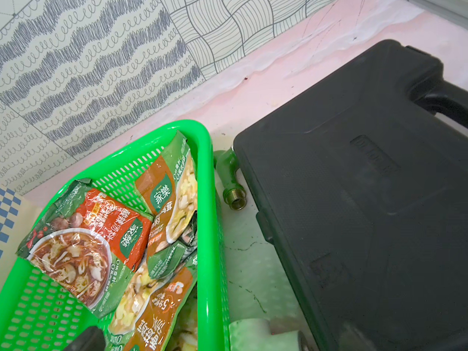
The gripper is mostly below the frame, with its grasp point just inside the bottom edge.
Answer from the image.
Suppose you drive the end effector forward by 10 centimeters. Would you still come up short of the black case at (421,230)? Return a boolean.
false
How do I reposition the tool tip sideways and up or down so it's aimed at the black case at (421,230)? [cm]
11.9 centimeters right, then 0.4 centimeters up
So is the green basket at (39,318) left of the fingers, or right of them?
left
Q: lateral offset of the green fitting at (225,157) from the end effector's fingertips. [cm]
0.7 centimeters right
50 centimeters forward along the gripper axis — would that still leave it short of the green fitting at (225,157)? Return a boolean.
false
